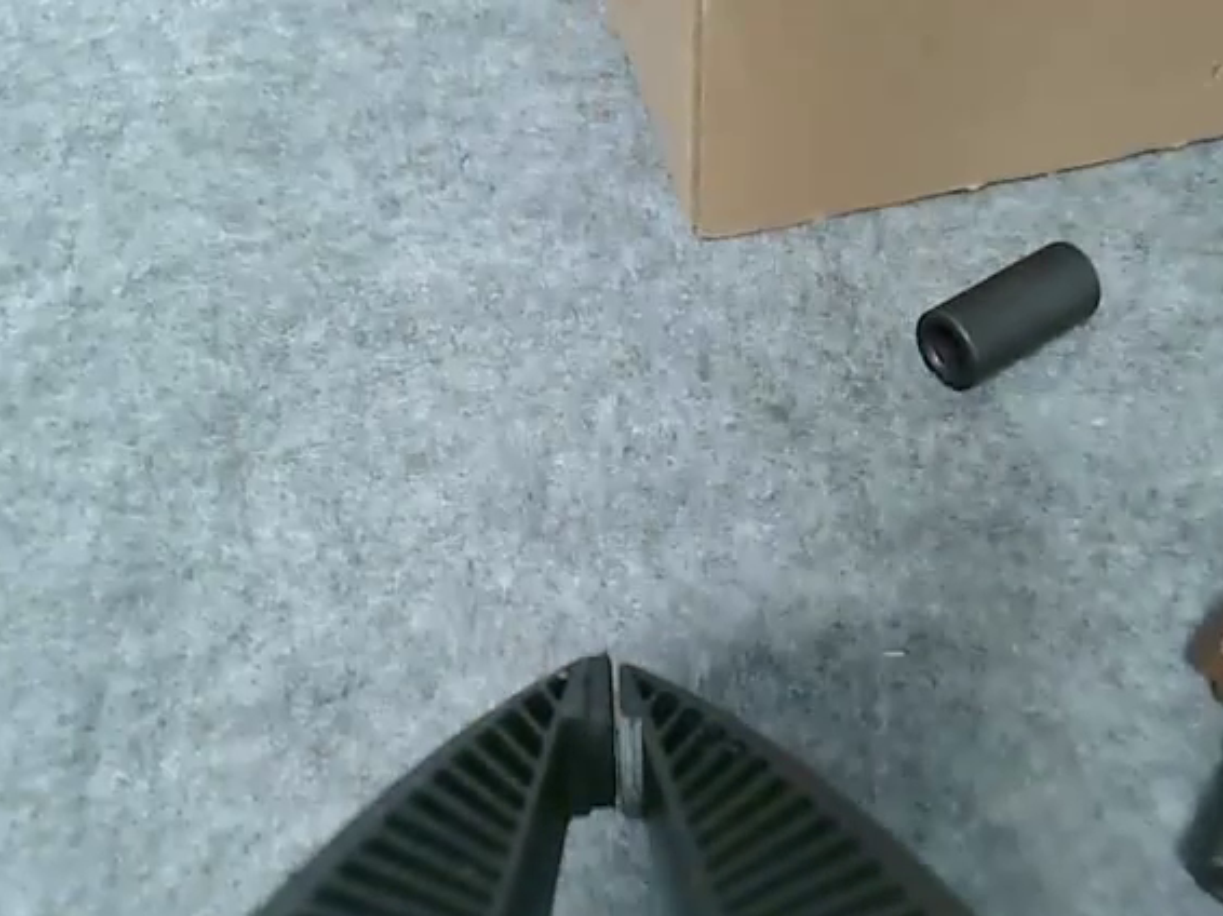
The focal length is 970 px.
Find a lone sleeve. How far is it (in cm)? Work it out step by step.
Pixel: (1005, 316)
Endpoints: (988, 276), (1031, 354)
Size in the image = √((1031 − 988)² + (354 − 276)²) = 89 px
Actual size ≈ 1.8 cm
Depth = focal length × actual size / size in the image = 970 × 1.8 / 89 = 19.6 cm
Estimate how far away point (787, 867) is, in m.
0.092
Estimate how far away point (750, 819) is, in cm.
9.9
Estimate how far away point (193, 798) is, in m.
0.171
